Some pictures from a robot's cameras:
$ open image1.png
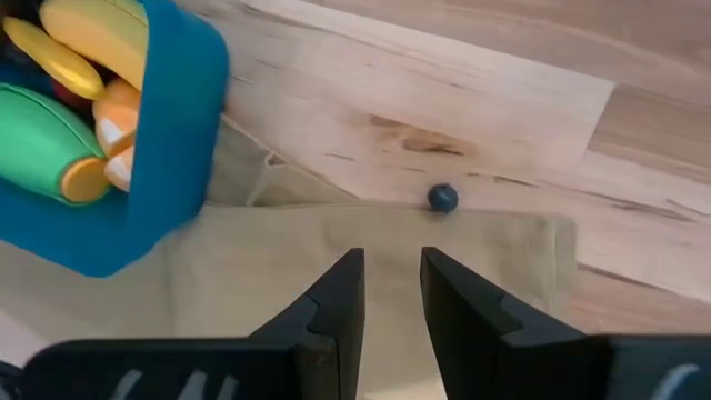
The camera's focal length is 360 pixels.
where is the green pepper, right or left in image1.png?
left
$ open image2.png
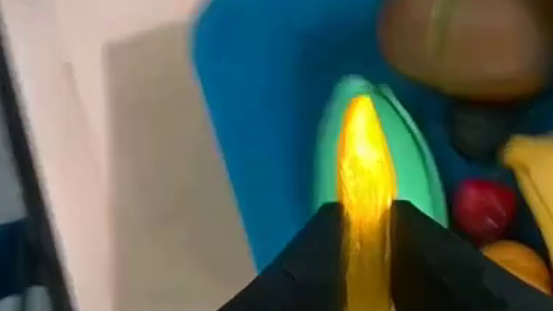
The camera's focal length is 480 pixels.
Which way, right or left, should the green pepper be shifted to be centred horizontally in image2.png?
left
